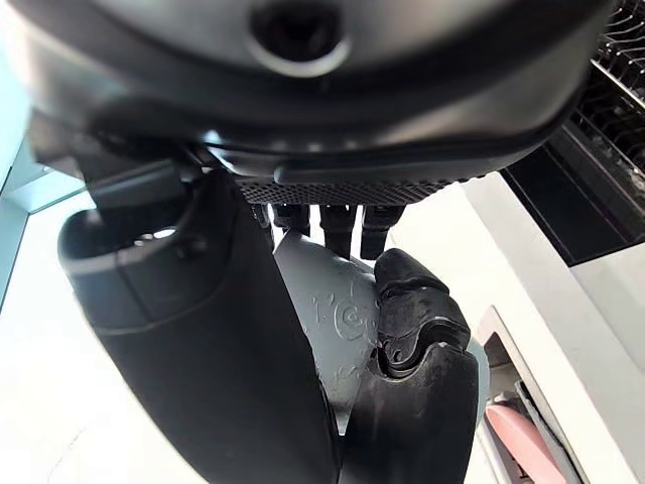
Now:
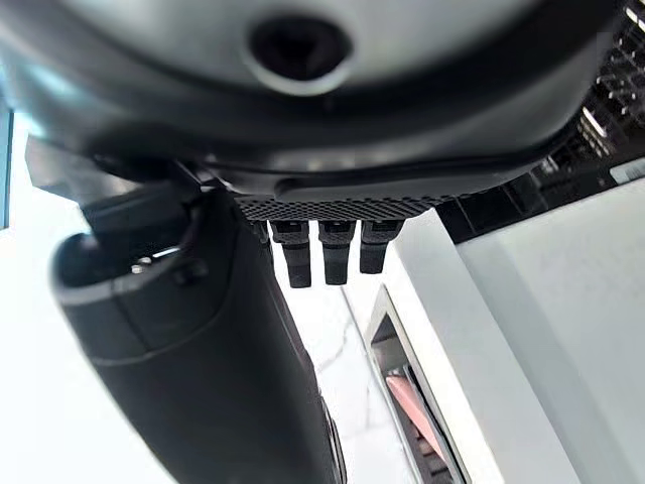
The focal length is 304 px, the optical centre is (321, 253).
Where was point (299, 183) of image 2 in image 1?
on the gripper
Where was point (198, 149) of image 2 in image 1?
on the gripper
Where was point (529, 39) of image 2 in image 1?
on the gripper
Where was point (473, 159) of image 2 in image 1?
on the gripper
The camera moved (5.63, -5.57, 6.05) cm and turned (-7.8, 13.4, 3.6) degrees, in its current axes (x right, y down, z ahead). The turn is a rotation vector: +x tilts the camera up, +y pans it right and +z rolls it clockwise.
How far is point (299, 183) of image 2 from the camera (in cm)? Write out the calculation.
In image 1: it moves with the camera, so can't triangulate
Depth ≈ 6.2 cm
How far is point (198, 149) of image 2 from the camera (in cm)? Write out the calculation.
In image 1: it moves with the camera, so can't triangulate
Depth ≈ 5.0 cm
